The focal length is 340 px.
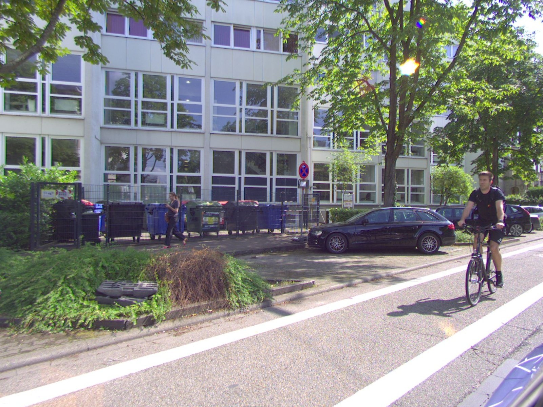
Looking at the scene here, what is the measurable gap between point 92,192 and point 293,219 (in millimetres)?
10580

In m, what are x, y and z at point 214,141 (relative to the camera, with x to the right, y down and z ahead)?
(-3.09, -3.20, 18.00)

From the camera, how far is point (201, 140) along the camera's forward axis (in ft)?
58.4

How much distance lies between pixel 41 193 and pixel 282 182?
12202 millimetres

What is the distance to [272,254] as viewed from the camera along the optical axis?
34.7 feet

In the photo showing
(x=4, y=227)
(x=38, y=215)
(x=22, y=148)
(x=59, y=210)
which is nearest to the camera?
(x=4, y=227)

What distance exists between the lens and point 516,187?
1654 inches

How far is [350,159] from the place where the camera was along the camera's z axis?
2008 cm

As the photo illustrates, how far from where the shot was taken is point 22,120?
1419cm

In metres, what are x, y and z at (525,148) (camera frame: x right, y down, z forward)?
(16.94, -3.58, 23.30)

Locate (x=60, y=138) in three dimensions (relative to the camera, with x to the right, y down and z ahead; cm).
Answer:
(-945, -280, 1467)

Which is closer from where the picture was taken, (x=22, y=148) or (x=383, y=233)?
(x=383, y=233)

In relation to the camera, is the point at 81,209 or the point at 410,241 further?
the point at 81,209

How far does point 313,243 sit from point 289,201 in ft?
27.1

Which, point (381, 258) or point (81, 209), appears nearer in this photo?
point (381, 258)

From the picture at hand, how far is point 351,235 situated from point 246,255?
3.31 m

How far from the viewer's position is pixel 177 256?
923cm

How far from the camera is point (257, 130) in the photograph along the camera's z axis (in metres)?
20.5

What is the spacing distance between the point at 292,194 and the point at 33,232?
12754mm

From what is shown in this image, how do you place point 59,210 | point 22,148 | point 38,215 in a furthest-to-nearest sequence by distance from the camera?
point 22,148 → point 59,210 → point 38,215

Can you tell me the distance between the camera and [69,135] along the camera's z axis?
14713 mm

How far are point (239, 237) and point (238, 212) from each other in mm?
1027

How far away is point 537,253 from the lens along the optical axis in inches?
425
